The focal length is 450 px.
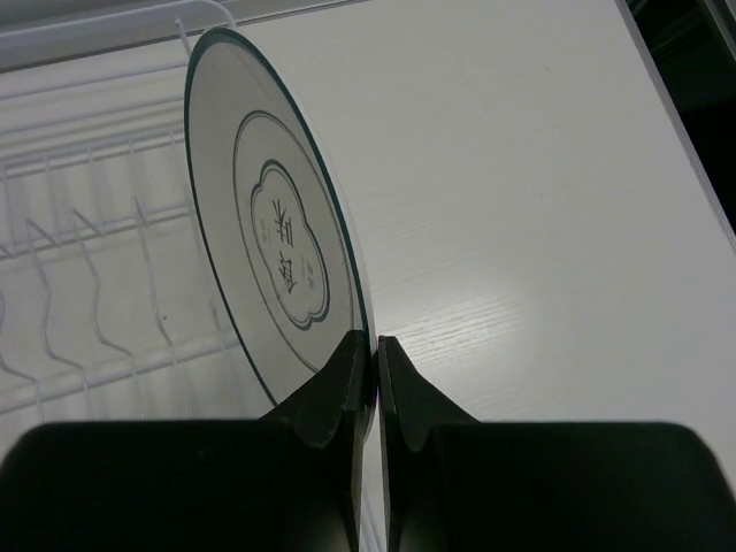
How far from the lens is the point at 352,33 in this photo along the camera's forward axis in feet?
1.333

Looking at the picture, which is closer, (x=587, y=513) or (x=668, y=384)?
(x=587, y=513)

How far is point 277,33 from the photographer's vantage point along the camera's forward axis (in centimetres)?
39.8

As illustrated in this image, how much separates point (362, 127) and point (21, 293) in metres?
0.294

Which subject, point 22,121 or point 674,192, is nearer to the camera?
point 22,121

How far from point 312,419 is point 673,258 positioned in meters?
0.416

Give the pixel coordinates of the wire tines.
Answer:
(92, 265)

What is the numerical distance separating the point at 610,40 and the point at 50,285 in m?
0.536

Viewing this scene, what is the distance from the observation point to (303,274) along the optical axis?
17.7 cm

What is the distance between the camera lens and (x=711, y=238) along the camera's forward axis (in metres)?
0.400

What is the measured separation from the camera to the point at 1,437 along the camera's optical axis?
311 millimetres

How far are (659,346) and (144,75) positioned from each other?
489mm

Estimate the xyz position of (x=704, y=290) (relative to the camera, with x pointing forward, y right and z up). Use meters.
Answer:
(0.389, 0.285, -0.008)

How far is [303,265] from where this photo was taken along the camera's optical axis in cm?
17.4

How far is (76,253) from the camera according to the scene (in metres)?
0.341

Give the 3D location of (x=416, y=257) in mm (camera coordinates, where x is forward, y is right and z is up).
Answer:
(368, 33, 20)

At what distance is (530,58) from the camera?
0.421m
